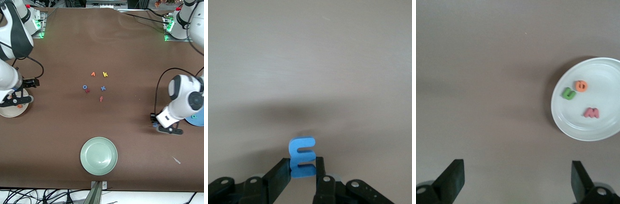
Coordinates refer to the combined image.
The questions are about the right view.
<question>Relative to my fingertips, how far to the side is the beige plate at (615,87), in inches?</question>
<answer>Approximately 7.9 inches to the right.</answer>
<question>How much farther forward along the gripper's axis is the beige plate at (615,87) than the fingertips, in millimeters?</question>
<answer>250 millimeters or so.</answer>
